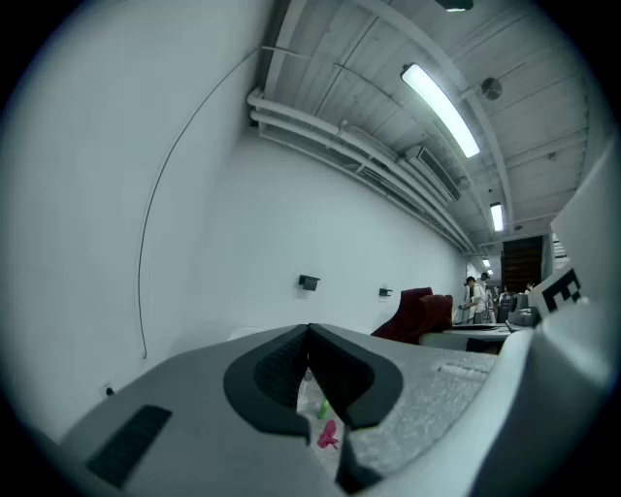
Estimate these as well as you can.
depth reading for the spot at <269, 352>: 6 cm
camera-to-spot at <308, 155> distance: 171 cm
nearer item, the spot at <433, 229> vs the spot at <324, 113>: The spot at <324, 113>
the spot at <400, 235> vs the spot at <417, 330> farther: The spot at <400, 235>
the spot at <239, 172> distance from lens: 136 cm
